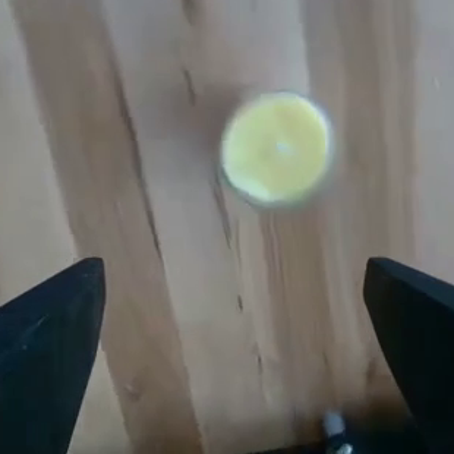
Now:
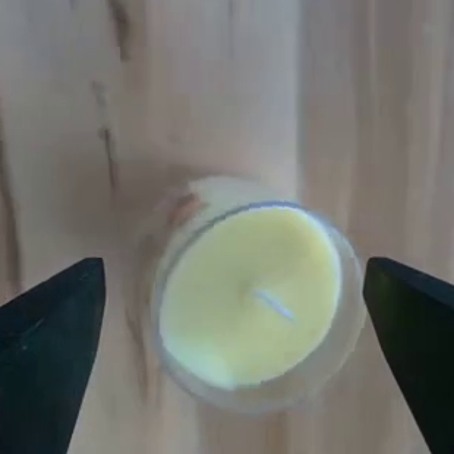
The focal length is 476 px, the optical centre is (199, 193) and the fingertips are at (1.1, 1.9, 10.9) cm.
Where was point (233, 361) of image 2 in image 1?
[270, 186]
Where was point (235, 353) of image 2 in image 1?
[270, 181]
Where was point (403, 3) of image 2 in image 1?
out of view
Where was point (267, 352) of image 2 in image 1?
[288, 179]
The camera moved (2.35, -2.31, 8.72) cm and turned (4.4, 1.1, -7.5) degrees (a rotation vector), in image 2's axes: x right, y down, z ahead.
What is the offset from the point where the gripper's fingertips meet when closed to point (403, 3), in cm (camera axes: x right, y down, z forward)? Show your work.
Same point in image 1: out of view, so can't triangulate
Depth ~ 13.6 cm
Right of the camera = (x - centre x) * depth / focal length = (403 - 199) * 13.6 / 476 = 5.8 cm
Down from the camera = (y - centre y) * depth / focal length = (3 - 193) * 13.6 / 476 = -5.4 cm
From the fingertips = (right, down, depth) - fingertips = (5.8, -5.4, 13.6) - (1.1, 1.9, 10.9) = (4.7, -7.3, 2.7) cm
Is that point where the fingertips would close? no
